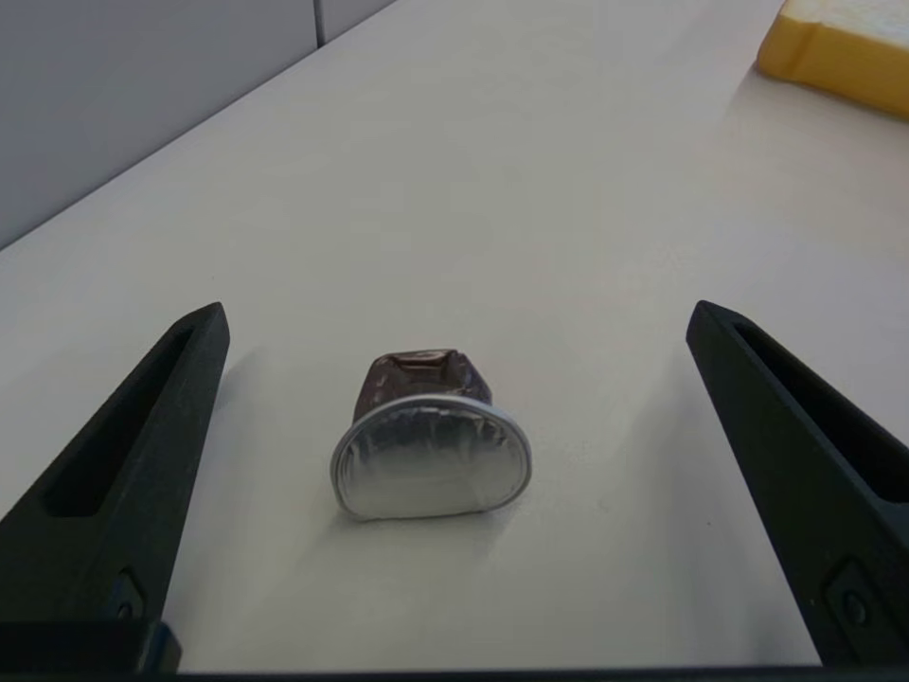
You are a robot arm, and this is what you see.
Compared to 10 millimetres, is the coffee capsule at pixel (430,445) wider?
Yes
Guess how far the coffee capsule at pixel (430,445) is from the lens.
107 millimetres
